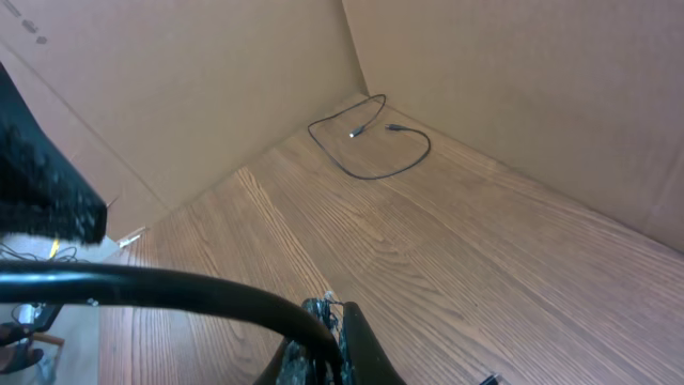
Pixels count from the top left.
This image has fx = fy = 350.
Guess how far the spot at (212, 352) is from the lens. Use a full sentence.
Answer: The scene depth at the spot at (212, 352) is 56.4 cm.
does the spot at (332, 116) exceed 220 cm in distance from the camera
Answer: No.
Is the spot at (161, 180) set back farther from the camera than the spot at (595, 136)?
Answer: Yes.
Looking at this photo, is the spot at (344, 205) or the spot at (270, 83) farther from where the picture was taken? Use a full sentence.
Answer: Checking the spot at (344, 205) against the spot at (270, 83), the farther from the camera turns out to be the spot at (270, 83).
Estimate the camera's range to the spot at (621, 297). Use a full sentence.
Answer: The spot at (621, 297) lies at roughly 41.9 cm from the camera.
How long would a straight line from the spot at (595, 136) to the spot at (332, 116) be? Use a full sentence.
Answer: In the real scene, the spot at (595, 136) and the spot at (332, 116) are separated by 62.5 cm, point to point.
